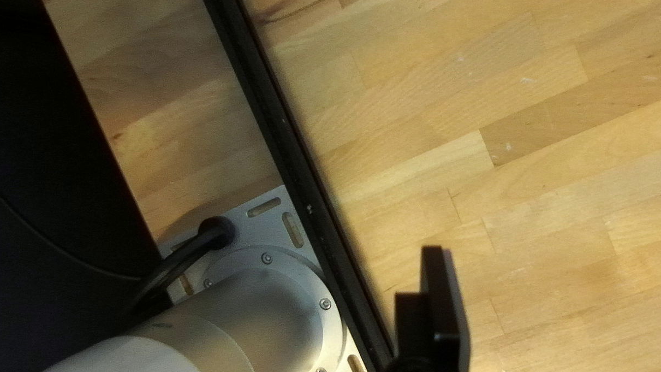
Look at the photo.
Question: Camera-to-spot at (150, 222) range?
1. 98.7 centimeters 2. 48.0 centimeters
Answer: 2

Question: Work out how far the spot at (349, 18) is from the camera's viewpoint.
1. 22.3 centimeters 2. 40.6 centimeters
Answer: 2

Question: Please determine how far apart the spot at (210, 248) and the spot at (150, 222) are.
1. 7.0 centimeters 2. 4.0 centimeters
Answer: 1

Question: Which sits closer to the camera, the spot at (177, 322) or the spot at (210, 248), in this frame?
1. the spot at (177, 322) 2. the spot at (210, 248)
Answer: 1

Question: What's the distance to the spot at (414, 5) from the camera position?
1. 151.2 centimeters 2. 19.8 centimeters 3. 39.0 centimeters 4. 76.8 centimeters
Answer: 3

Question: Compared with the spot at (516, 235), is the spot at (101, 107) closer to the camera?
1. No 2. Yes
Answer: 1

